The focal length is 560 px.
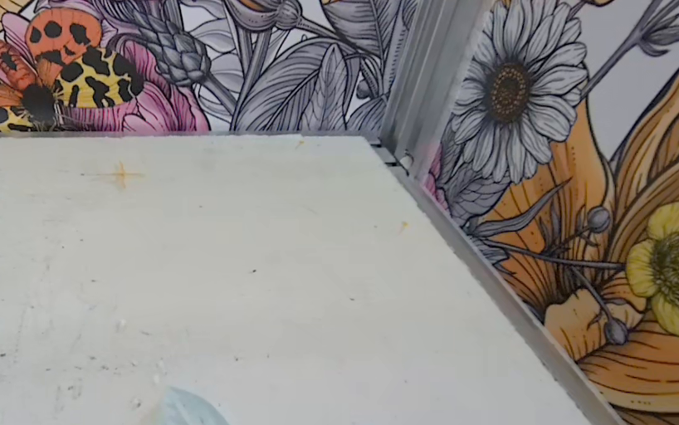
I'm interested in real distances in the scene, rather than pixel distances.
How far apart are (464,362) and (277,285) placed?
0.333 ft

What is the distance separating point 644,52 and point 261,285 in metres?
0.241

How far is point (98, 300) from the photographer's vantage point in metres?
0.261

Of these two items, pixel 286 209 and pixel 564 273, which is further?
pixel 564 273

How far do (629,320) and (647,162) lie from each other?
0.084 m

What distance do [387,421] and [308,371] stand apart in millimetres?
41

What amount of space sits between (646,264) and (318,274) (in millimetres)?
181

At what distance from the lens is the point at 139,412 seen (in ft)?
0.722

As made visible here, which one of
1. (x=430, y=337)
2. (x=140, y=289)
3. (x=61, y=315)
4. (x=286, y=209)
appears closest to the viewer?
(x=61, y=315)

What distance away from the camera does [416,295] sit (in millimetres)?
330

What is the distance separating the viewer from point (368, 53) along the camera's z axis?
0.496 m

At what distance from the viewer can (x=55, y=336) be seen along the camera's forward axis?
23.7 centimetres

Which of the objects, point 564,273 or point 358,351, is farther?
point 564,273

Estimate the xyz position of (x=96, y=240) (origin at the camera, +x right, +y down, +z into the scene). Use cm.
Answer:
(-13.8, 1.5, 29.6)

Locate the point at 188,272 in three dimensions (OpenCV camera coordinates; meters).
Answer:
(-0.083, 0.032, 0.295)

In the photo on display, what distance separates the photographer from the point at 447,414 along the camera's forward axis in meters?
0.269

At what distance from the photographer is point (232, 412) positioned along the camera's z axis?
234 mm

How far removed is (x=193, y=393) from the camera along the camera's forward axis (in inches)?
9.25

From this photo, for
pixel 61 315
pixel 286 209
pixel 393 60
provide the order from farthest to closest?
pixel 393 60 → pixel 286 209 → pixel 61 315

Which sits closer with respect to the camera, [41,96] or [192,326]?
[192,326]

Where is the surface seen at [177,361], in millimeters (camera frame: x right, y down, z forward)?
(-76, 66, 247)

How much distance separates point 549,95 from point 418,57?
112 millimetres

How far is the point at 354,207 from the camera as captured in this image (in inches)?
15.09
